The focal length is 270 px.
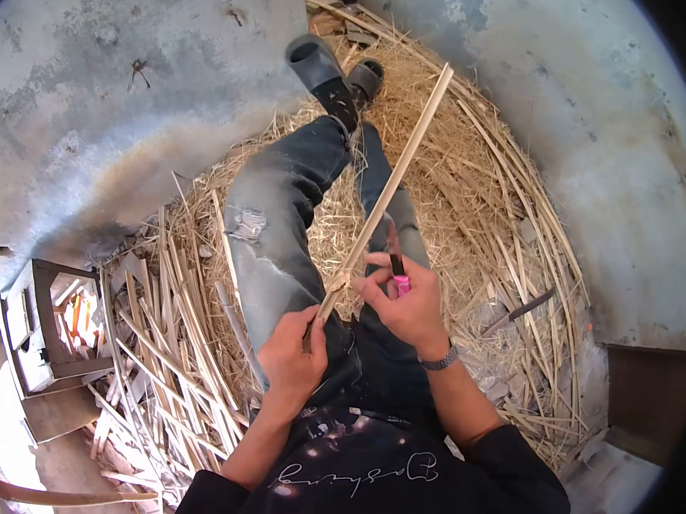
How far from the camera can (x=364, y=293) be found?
307 mm

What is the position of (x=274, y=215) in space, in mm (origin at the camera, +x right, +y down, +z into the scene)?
(-83, -51, 314)

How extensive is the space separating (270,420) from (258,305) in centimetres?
16.4

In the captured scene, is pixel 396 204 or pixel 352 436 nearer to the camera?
pixel 352 436

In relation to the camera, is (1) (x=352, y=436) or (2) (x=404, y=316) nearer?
(2) (x=404, y=316)

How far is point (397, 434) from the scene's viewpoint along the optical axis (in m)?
0.335

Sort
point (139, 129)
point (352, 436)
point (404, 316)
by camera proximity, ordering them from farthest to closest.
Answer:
point (139, 129) → point (352, 436) → point (404, 316)

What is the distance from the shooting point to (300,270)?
361 millimetres

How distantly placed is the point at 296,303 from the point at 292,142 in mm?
264

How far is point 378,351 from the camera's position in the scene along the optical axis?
1.570 feet

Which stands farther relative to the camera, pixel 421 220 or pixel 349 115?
pixel 421 220

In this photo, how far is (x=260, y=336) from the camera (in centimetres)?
35.1

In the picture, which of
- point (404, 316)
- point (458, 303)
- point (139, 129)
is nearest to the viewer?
point (404, 316)

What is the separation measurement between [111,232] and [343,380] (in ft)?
3.231

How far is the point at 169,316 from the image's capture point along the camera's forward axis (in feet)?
2.472

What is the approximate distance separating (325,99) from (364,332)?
57.6cm

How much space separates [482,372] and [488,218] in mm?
540

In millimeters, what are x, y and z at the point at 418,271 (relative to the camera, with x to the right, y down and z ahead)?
(89, 17, 305)

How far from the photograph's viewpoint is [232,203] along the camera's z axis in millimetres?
313

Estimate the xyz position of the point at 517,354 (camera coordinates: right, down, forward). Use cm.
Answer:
(67.0, 36.2, 79.6)

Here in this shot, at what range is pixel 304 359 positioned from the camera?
311mm

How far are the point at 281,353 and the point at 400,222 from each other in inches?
14.40

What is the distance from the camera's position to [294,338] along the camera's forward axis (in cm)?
30.4
